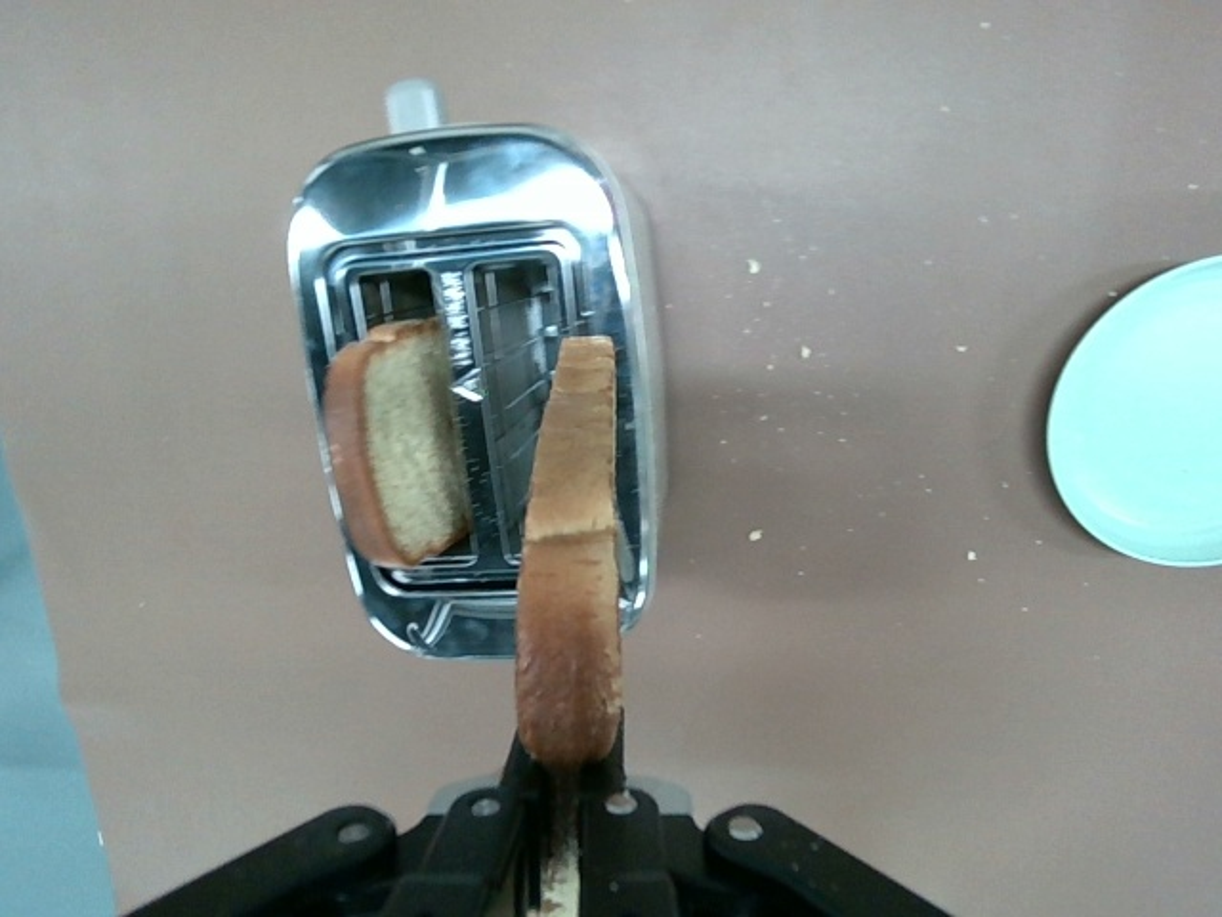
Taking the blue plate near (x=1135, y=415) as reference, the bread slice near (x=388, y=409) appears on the left side in the photo.
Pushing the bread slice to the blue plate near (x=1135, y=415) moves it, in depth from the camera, farther
